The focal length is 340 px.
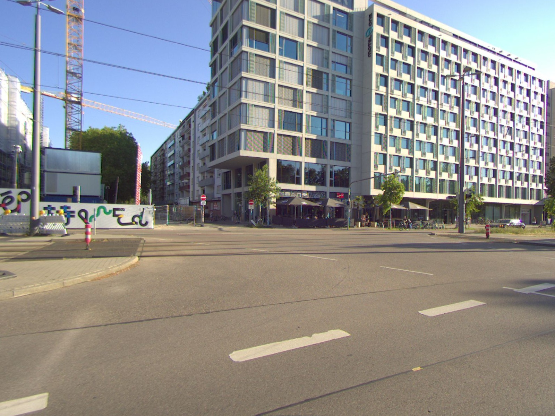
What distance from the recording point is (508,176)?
220 ft

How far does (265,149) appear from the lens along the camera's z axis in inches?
1719

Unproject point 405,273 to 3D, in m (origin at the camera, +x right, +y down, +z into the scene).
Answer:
(2.92, 1.44, 7.67)

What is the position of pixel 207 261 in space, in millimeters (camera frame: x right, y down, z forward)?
(-1801, 1335, 8935)

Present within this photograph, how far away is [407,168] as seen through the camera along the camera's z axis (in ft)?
174

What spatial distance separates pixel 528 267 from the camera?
29.1 feet

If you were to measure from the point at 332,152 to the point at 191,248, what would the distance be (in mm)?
39805

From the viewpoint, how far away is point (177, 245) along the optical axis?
41.3ft

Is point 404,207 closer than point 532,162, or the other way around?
point 404,207

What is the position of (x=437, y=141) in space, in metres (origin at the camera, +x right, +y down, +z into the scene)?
(27.01, -10.76, 56.57)

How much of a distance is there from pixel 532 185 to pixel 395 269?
81233 millimetres

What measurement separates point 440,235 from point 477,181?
49.9 meters

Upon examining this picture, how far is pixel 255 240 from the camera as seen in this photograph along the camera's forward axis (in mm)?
15376

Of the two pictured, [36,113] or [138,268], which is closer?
[138,268]

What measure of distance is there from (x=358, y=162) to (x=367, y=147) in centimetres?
269

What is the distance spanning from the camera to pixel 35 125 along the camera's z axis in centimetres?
1897

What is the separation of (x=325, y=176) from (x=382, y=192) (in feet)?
28.6

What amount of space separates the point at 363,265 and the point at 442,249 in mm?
5680

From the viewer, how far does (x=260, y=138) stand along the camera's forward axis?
43672 millimetres

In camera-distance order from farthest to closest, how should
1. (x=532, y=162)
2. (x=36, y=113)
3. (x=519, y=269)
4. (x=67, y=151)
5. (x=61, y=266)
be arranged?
(x=532, y=162)
(x=67, y=151)
(x=36, y=113)
(x=519, y=269)
(x=61, y=266)

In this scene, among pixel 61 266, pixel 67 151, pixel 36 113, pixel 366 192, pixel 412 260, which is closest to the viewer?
pixel 61 266

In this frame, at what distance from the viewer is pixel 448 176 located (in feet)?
190

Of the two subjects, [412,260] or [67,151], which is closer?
[412,260]
